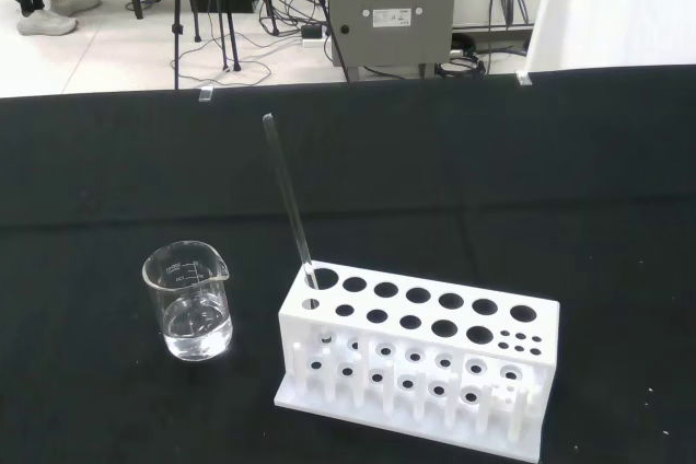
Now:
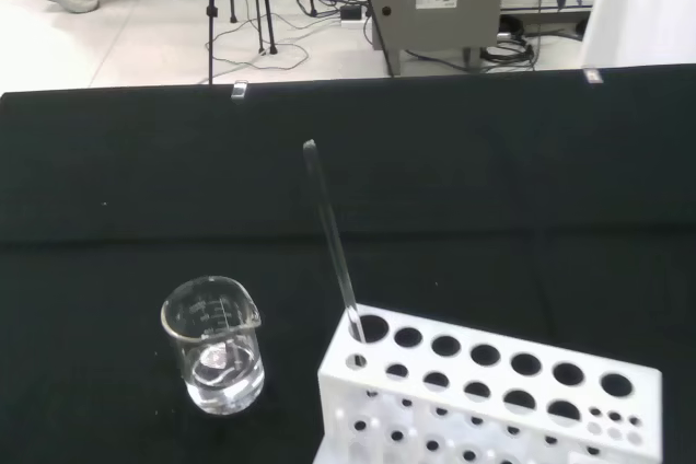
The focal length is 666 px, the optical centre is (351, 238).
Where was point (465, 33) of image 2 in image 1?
[419, 49]
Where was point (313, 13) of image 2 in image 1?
[275, 32]
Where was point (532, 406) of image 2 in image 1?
[454, 331]
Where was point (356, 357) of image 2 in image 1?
[310, 301]
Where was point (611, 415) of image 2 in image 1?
[517, 335]
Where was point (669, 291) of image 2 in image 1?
[580, 253]
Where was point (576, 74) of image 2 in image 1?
[510, 78]
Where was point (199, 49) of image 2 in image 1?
[165, 68]
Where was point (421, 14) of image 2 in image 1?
[378, 32]
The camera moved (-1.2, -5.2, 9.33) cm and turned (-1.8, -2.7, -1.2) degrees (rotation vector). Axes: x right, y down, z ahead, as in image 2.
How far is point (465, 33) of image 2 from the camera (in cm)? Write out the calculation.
Match in image 1: (419, 49)
Lens distortion: small
Corrected for the turn = (419, 49) rotated by (1.8, 2.7, 1.2) degrees = (456, 27)
Disparity in x = 456 − 465 = -9 px, too small to triangulate
Depth ≈ 241.2 cm
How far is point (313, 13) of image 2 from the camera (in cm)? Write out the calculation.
Match in image 1: (275, 32)
Lens distortion: small
Corrected for the turn = (275, 32) rotated by (1.8, 2.7, 1.2) degrees = (311, 9)
Disparity in y = 9 − 13 = -4 px, too small to triangulate
Depth ≈ 296.7 cm
